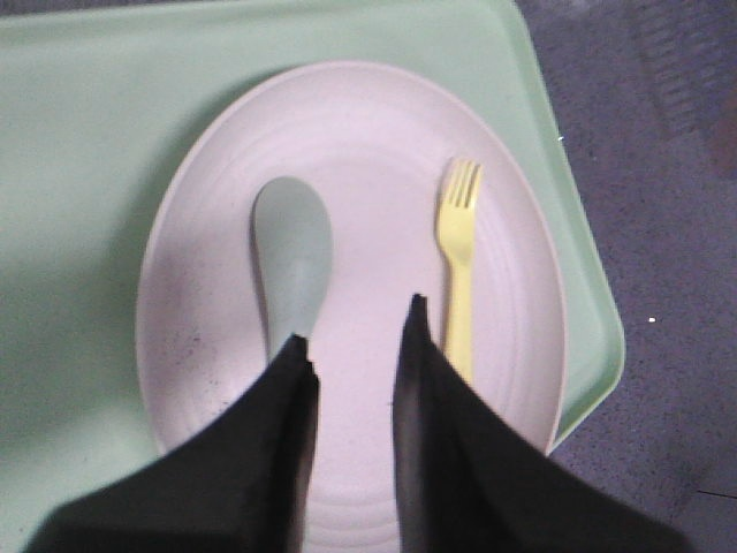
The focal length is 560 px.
[request] Point <453, 48> is how far from the camera in mm? Answer in JSON.
[reply] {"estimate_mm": 334}
[request] What is the distance between the camera and point <486, 119> in mm? Answer in JSON.
[reply] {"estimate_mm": 345}
[request] closer to camera: point <99, 409> or point <544, 74>? Answer in JSON.
[reply] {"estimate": "point <99, 409>"}
[request] Tell me how far into the scene point <591, 317> sits, measured from the camera. (Unit: mm) Answer in JSON.
[reply] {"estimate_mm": 380}
[request] Check whether point <422, 144> lies at a greater depth than point <717, 20>. Answer in JSON.
[reply] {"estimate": false}
